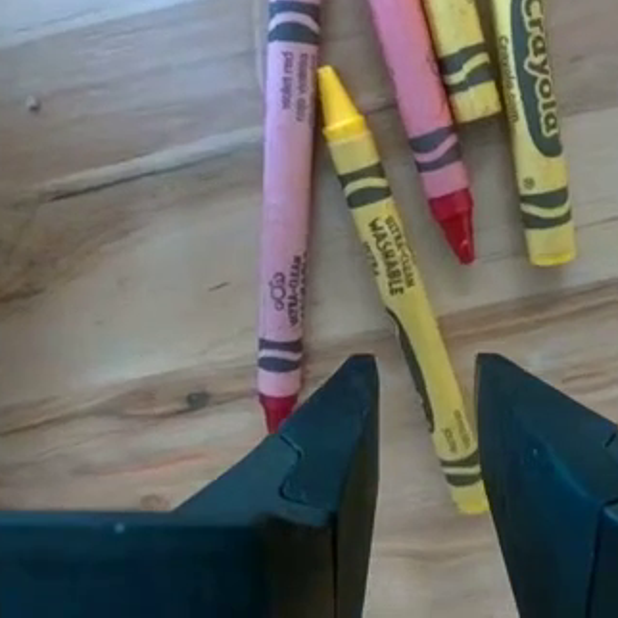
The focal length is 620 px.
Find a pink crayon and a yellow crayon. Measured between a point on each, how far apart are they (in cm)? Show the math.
Pink crayon: at (290, 64), depth ≈ 10.6 cm
Yellow crayon: at (352, 141), depth ≈ 10.9 cm
Offset in the image plane ≈ 1.6 cm
Depth offset = 10.9 − 10.6 = 0.3 cm
Total distance = √(offset in the image plane² + depth offset²) = √(1.6² + 0.3²) = 1.6 cm
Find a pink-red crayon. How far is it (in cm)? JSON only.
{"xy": [415, 102], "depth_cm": 10.7}
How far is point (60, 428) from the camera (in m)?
0.137
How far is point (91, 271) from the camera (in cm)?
12.6
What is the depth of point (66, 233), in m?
0.124
